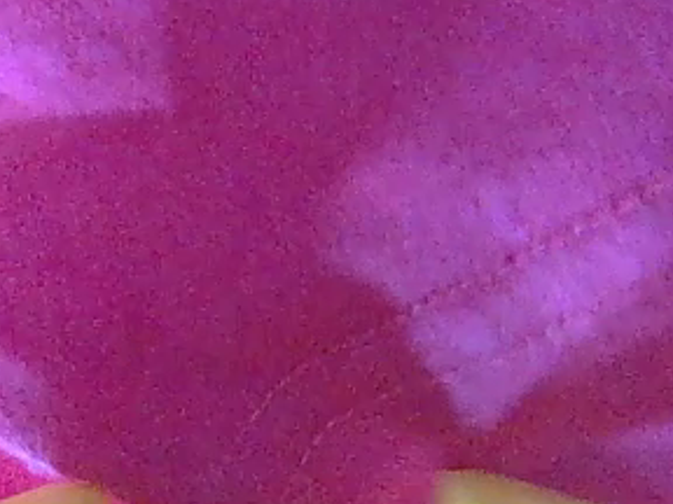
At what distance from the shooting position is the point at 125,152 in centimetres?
8.9

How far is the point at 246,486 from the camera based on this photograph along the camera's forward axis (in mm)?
96

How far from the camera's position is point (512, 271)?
0.285ft

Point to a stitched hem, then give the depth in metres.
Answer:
[543,250], 0.087 metres

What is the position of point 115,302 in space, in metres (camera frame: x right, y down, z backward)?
(-0.023, 0.005, -0.093)

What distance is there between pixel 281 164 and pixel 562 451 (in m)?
0.042

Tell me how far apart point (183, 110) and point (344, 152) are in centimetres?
1.6

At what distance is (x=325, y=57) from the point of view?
8.3cm

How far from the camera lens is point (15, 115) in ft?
0.288

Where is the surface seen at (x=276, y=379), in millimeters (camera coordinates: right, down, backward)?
(-6, 13, -94)

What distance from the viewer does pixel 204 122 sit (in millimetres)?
87

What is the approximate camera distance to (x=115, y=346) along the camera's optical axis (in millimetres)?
94

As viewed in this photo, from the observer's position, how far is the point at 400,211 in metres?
0.088

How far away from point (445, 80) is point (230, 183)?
0.075 feet
